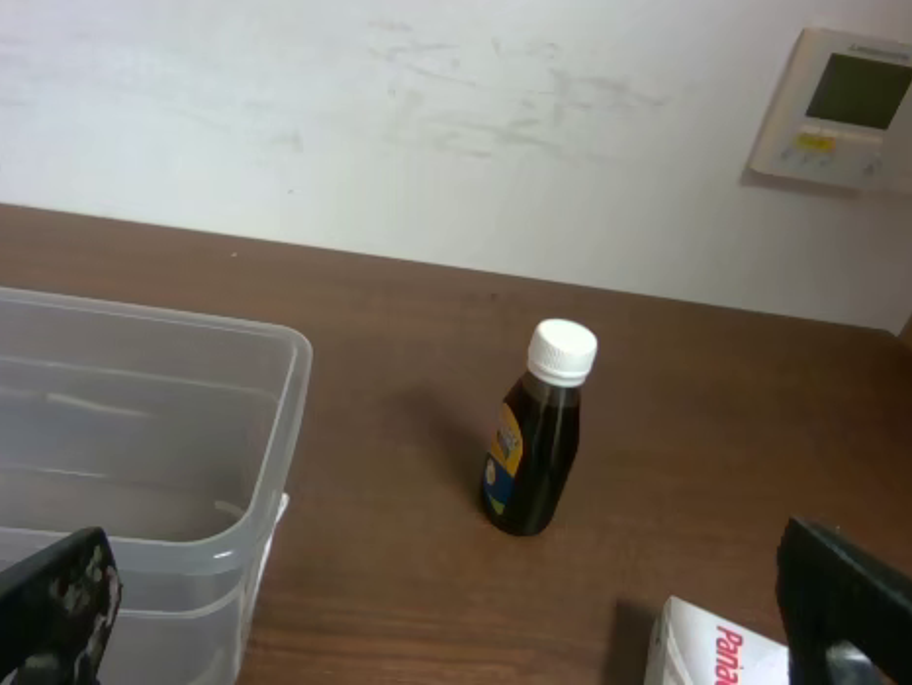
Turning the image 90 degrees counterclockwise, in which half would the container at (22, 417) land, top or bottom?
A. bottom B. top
A
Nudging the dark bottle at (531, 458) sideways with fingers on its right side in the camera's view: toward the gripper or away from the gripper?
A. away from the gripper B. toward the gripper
B
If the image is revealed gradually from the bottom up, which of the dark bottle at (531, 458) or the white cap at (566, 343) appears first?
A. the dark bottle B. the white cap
A
